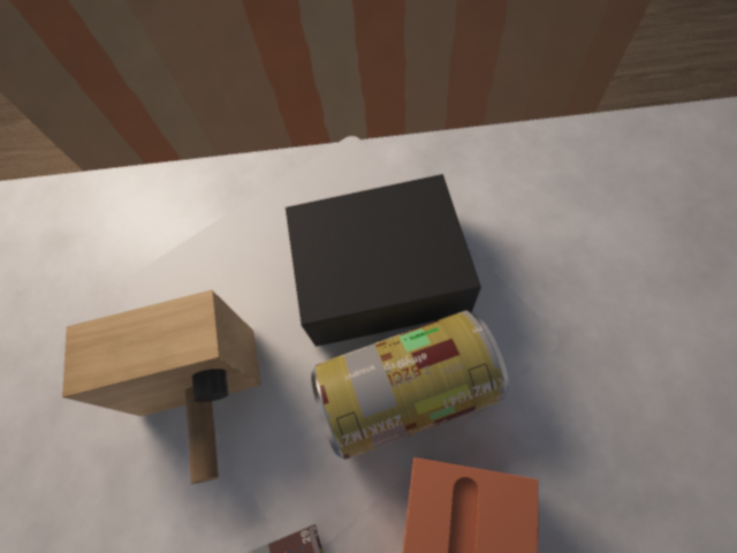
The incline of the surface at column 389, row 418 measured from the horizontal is 42 deg.
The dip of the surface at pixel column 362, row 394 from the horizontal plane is 6 deg.
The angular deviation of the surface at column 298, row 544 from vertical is 90 deg.
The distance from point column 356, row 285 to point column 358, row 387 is 3.0 inches.
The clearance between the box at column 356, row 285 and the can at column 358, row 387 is 0.4 inches.
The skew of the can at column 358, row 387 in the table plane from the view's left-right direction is 19 deg.
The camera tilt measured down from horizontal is 65 deg.
